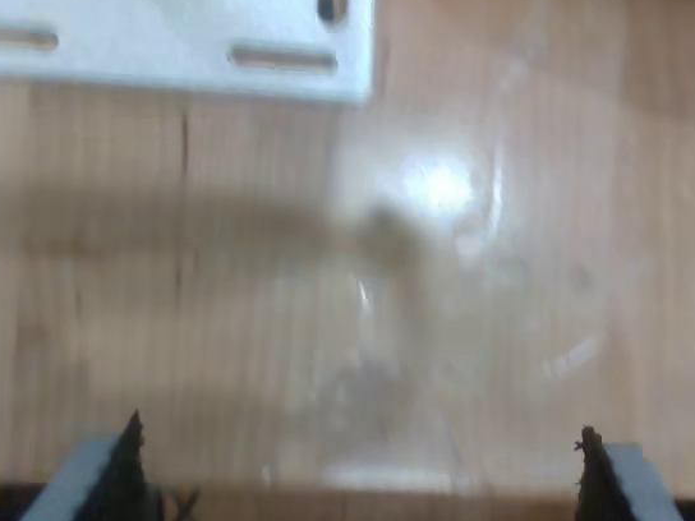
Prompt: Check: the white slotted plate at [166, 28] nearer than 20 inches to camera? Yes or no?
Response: yes

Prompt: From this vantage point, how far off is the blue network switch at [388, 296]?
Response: blue network switch not visible

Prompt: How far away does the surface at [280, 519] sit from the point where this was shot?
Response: 9.1 inches

